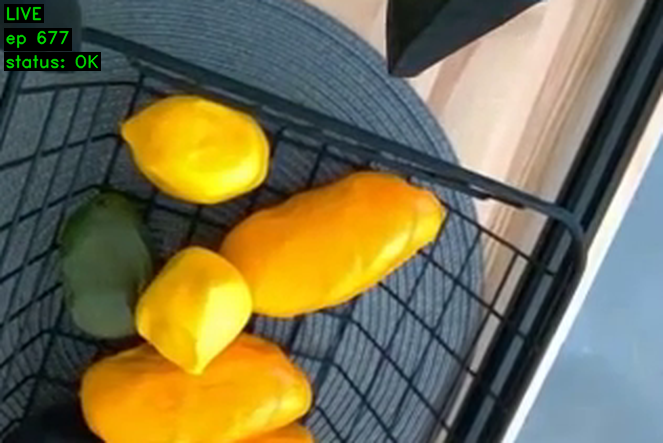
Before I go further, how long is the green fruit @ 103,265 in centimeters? Probably 7.0 centimetres.
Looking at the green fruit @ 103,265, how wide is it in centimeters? I'd say 4.2 centimetres.
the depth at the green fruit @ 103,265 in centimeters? I'd say 31.2 centimetres.
